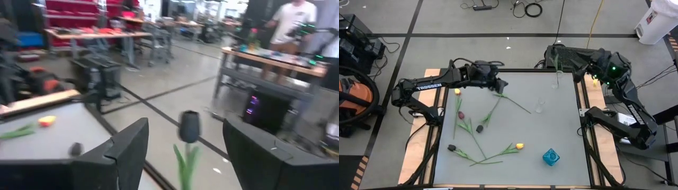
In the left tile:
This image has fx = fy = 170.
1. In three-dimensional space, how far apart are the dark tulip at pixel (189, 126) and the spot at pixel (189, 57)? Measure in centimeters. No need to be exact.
479cm
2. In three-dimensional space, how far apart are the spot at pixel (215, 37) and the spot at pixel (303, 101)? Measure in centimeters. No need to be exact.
393cm
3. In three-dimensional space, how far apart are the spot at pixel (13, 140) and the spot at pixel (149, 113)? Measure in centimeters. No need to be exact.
173cm
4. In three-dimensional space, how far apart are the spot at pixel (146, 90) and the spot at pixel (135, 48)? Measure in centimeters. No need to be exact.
202cm
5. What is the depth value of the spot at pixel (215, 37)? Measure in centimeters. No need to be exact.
541cm
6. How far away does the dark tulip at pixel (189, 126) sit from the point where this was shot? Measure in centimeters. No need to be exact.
23cm
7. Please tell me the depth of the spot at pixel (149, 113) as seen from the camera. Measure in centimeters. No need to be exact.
228cm
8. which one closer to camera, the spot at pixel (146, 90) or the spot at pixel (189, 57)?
the spot at pixel (146, 90)
